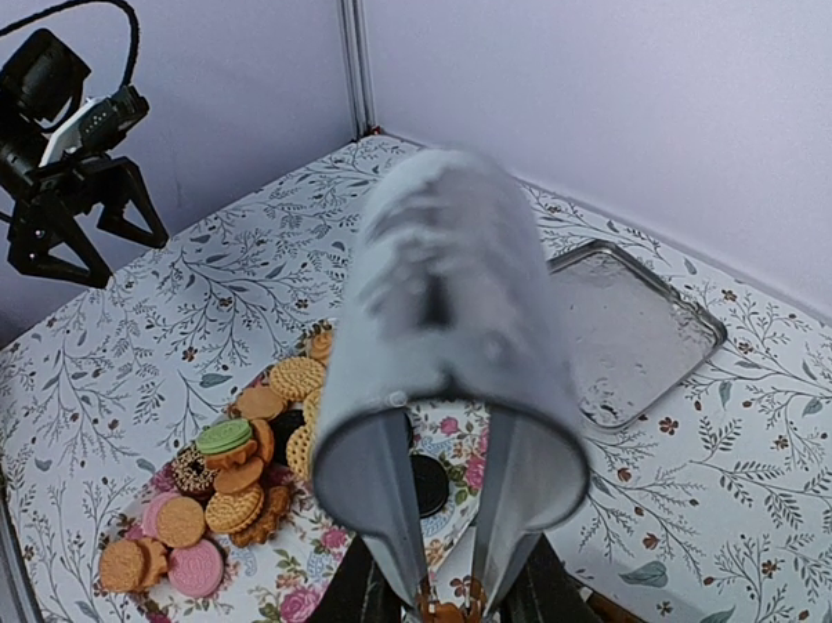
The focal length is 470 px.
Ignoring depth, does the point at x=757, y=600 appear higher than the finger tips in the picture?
No

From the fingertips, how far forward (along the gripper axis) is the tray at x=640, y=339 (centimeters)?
28.4 centimetres

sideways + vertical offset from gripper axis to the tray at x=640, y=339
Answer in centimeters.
Right 18.0 centimetres, down 12.7 centimetres

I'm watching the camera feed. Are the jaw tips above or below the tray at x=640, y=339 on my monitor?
Below

